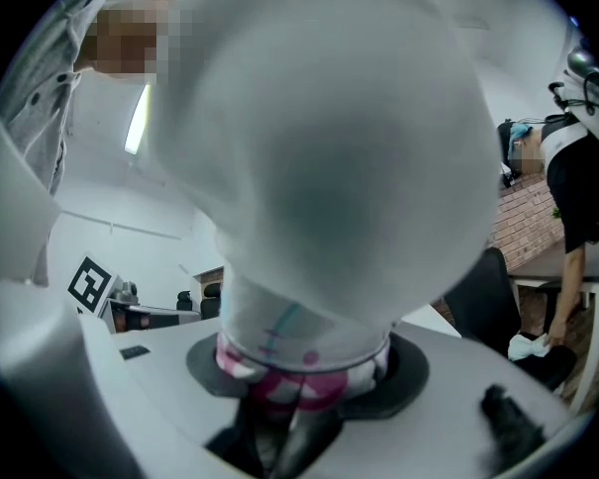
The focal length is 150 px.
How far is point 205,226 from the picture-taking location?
2.348 metres

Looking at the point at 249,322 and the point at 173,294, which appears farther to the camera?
the point at 173,294

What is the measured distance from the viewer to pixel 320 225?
4.5 cm

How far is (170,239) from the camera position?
234.2cm

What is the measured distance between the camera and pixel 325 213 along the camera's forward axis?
44 millimetres

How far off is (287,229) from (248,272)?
0.024 meters

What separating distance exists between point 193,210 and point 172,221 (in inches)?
18.99

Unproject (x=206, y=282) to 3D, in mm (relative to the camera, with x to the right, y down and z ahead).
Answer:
(-1577, 733, 2268)

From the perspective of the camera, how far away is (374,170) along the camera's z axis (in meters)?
0.038

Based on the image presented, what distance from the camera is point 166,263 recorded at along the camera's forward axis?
85.98 inches

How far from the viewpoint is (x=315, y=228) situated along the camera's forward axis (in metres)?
0.046

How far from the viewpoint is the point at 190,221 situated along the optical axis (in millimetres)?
2656

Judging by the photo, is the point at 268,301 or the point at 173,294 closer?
the point at 268,301

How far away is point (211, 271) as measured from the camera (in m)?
2.163

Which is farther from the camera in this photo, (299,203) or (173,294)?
(173,294)

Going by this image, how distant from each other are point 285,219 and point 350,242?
2.2 centimetres

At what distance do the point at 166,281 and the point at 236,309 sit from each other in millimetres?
3159

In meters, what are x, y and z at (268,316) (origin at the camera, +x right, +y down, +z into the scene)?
(-0.012, 0.029, 0.052)

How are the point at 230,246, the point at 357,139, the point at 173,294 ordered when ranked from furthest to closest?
the point at 173,294
the point at 230,246
the point at 357,139

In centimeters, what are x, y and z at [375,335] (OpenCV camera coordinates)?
(3.3, 4.2, 5.4)

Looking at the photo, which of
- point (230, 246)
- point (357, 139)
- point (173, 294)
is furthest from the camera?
point (173, 294)
